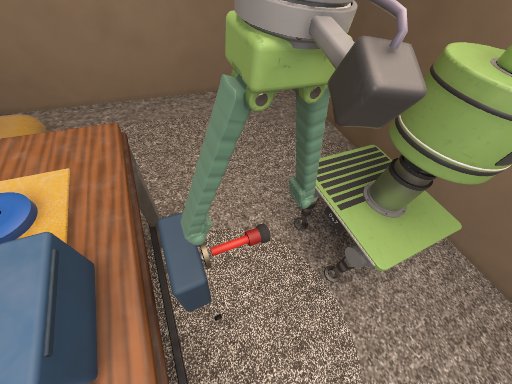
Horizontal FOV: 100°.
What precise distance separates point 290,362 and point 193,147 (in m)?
1.56

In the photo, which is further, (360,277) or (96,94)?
(96,94)

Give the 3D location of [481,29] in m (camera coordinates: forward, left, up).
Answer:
(1.125, -1.174, 0.846)

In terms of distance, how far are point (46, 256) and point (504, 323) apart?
2057mm

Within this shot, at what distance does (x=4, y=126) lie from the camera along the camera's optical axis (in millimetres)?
1394

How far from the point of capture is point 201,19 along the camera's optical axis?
1834 millimetres

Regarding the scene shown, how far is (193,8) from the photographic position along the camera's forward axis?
1756 mm

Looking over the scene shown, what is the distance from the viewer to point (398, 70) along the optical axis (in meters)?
0.07

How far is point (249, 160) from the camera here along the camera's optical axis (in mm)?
1784

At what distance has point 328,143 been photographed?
2.05m

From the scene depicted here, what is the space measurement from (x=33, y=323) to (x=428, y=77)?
0.97 meters

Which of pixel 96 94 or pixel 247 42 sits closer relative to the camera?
pixel 247 42

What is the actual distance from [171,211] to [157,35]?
1.50 m

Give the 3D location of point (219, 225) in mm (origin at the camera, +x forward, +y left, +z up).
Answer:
(1393, 235, -216)

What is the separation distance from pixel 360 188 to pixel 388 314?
2.454ft

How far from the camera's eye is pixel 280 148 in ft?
6.30

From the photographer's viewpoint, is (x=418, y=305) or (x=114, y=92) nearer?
(x=418, y=305)

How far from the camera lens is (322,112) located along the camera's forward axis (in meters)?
0.19

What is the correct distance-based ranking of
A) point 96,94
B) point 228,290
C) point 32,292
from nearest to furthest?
point 32,292, point 228,290, point 96,94

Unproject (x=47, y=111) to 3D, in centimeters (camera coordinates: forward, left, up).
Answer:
(185.3, 178.8, 69.0)

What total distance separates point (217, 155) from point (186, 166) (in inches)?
62.20

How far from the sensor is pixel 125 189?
563 mm

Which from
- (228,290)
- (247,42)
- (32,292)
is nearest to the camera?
(247,42)
